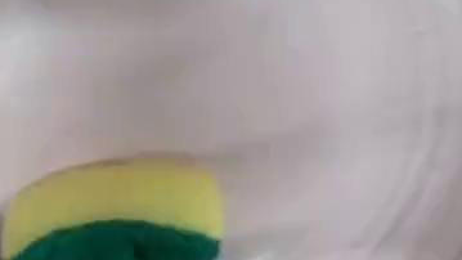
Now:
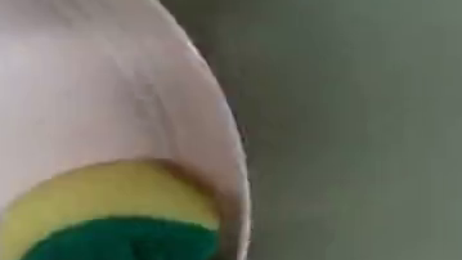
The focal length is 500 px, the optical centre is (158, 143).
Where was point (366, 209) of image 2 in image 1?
out of view
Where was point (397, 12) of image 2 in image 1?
out of view
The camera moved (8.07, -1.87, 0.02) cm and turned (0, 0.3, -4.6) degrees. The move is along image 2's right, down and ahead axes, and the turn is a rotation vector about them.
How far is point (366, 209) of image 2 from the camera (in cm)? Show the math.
Match in image 1: out of view, so can't triangulate
Depth ≈ 17.3 cm
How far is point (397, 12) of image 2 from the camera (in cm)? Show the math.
Match in image 1: out of view, so can't triangulate
Depth ≈ 14.6 cm
